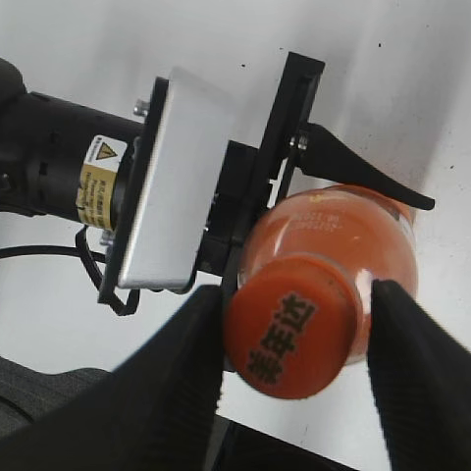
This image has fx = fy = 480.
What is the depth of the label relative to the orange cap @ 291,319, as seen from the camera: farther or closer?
farther

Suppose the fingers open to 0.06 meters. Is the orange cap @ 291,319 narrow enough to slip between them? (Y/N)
Y

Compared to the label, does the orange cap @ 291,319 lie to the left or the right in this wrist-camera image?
right

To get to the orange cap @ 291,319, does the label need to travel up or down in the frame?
down

